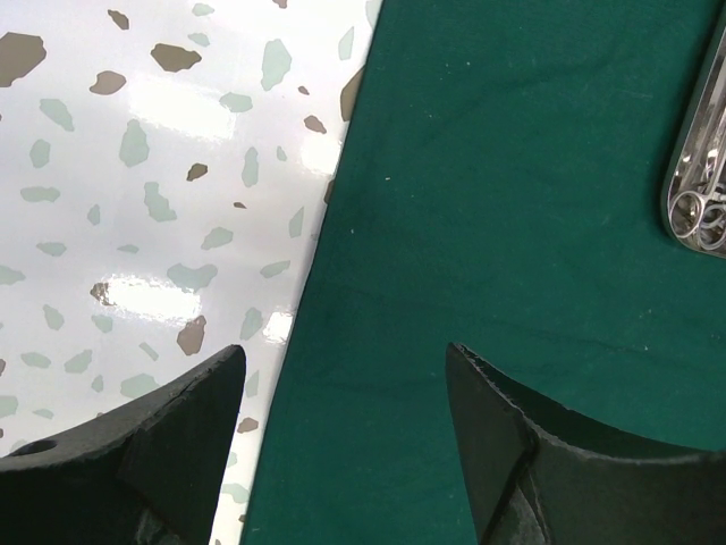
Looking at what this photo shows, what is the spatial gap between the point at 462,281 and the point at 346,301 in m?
0.065

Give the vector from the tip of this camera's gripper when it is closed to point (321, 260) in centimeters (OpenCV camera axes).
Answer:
(-1.6, -3.2, 7.2)

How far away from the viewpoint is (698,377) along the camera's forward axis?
0.304 metres

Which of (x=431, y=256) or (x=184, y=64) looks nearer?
(x=184, y=64)

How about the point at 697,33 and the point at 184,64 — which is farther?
the point at 697,33

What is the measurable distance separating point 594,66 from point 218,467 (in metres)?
0.257

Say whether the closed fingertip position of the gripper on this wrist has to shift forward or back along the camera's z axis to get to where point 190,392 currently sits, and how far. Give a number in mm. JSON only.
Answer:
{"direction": "back", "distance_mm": 48}

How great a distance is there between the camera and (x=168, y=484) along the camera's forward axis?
0.088 meters

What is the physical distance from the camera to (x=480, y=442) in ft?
0.352

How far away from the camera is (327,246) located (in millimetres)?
219

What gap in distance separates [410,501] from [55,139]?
26.2 cm

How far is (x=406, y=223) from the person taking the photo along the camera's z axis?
0.743ft

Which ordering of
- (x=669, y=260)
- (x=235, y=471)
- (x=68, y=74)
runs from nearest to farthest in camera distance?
1. (x=68, y=74)
2. (x=235, y=471)
3. (x=669, y=260)

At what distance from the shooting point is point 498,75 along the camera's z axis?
22.2 cm

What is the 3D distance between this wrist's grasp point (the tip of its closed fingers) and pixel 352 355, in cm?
8.9

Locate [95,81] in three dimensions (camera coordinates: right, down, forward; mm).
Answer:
(-114, -81, 181)

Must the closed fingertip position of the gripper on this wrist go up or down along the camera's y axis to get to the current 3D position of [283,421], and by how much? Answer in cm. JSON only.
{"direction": "down", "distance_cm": 5.3}

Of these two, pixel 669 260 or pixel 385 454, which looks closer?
pixel 385 454

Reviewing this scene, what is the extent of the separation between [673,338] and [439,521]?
0.194 m

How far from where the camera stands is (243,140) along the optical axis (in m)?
0.201

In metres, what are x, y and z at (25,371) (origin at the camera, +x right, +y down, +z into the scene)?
(-0.157, 0.043, 0.199)

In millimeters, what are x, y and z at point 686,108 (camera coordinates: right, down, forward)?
(184, -98, 255)

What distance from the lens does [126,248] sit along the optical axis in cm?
19.8

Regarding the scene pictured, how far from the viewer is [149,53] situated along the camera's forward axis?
18.4 centimetres

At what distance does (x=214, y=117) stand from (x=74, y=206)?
0.235 ft

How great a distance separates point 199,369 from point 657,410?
0.313 meters

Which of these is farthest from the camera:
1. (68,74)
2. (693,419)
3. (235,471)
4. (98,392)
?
(693,419)
